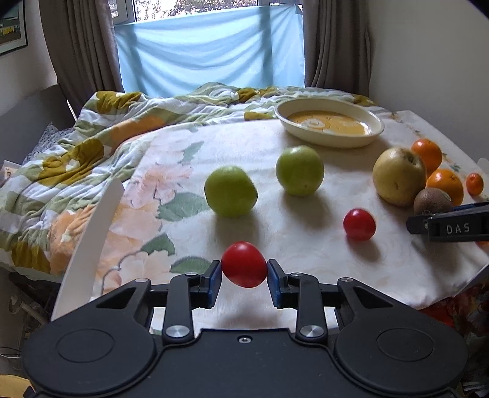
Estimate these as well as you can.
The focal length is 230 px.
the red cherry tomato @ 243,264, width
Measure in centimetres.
3.1 centimetres
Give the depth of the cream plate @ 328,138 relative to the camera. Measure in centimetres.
29.0 centimetres
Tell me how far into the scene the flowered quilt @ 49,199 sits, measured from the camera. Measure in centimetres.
57.1 centimetres
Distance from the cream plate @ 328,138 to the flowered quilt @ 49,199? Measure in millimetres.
839 millimetres
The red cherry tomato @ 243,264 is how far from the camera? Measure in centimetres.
13.8 centimetres
